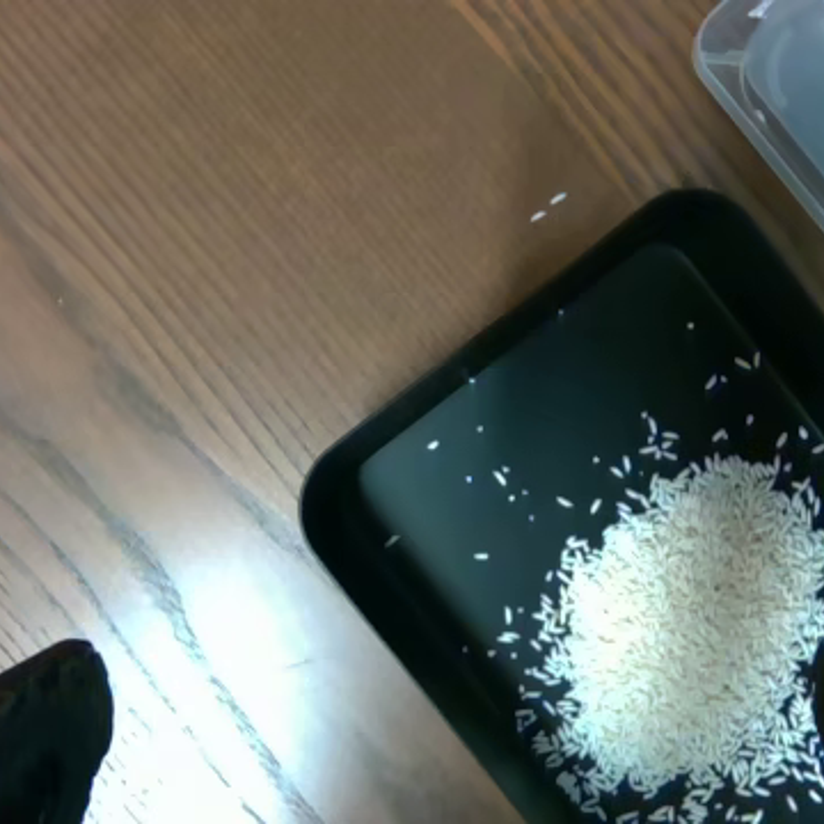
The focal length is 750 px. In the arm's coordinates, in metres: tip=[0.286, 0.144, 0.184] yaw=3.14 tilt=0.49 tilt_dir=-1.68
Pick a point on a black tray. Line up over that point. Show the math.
Black tray: pixel (683, 298)
Where the gripper would land: (424, 519)
Gap right in the picture: about 0.099 m
Gap up in the picture: about 0.086 m
Picture right, in the arm's axes = (cos(yaw), sin(yaw)) = (cos(3.14), sin(3.14)) = (-1.000, 0.002)
Picture up, in the arm's axes = (-sin(yaw), cos(yaw)) = (-0.002, -1.000)
Move = gap right * picture right + gap up * picture up = 0.099 * (-1.000, 0.002) + 0.086 * (-0.002, -1.000) = (-0.099, -0.086) m
Goal = tip + move = (0.286, 0.144) + (-0.099, -0.086) = (0.187, 0.058) m
Length of the move = sqrt((-0.099)^2 + (-0.086)^2) = 0.131 m
Lined up already (within 0.02 m)? 0.131 >= 0.02, so no
